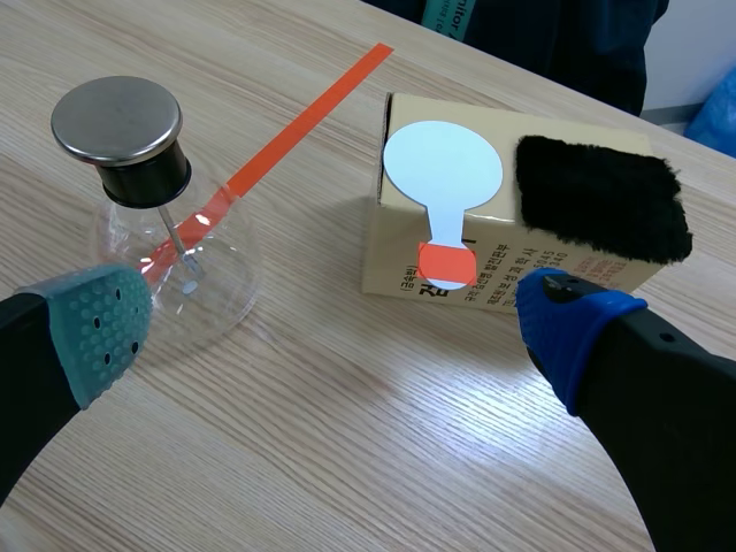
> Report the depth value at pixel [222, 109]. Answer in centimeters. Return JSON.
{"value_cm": 42.6}
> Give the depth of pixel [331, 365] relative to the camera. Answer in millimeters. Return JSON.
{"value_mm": 312}
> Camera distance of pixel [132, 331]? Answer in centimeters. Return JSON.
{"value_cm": 10.1}
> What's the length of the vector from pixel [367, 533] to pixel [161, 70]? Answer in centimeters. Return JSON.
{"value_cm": 45.1}
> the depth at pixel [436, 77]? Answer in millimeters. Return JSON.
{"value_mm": 491}
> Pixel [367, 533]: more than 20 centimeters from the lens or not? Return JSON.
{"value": true}
